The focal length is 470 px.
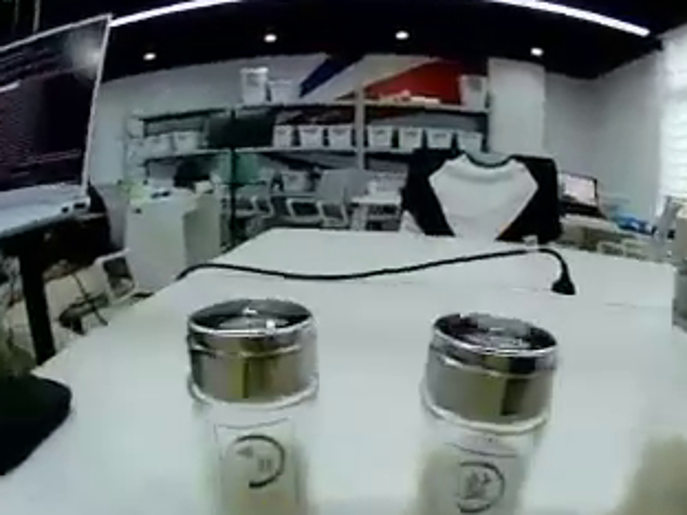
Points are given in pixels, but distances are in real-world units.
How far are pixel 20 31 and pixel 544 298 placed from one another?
439.4cm

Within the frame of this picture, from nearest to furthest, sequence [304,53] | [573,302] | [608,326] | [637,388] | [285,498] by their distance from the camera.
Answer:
[285,498]
[637,388]
[608,326]
[573,302]
[304,53]

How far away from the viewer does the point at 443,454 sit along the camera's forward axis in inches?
5.62

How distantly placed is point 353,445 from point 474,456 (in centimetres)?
12.3

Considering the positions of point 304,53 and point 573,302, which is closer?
point 573,302

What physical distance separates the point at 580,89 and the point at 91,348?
385.4 centimetres

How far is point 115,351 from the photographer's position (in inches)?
16.14

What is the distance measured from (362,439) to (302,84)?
443.8 cm

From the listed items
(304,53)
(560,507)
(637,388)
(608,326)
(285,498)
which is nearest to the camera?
(285,498)

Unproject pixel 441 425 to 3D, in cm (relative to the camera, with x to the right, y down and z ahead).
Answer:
(3.3, 5.4, 14.4)

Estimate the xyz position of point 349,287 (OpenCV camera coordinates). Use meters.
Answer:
(0.008, 0.046, 0.719)

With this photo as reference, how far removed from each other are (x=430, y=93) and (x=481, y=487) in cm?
448.0

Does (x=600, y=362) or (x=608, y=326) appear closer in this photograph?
(x=600, y=362)

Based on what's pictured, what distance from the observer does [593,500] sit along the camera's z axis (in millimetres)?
186

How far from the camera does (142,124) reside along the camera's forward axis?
4114 mm

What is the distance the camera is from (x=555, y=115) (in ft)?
11.759

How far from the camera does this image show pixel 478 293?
688 mm

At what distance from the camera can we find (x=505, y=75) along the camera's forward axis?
12.793ft

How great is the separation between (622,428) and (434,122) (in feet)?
13.768

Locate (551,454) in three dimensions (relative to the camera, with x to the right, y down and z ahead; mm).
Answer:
(125, 107, 233)

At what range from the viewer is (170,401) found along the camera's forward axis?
0.299 m

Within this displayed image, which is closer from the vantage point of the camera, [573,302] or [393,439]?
[393,439]

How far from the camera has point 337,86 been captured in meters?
4.271
